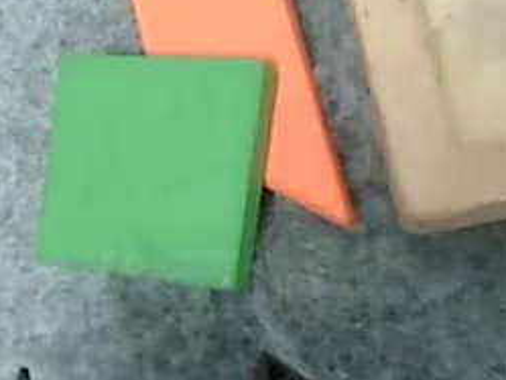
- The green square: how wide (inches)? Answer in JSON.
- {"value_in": 1.3}
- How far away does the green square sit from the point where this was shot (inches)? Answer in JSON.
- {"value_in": 5.7}
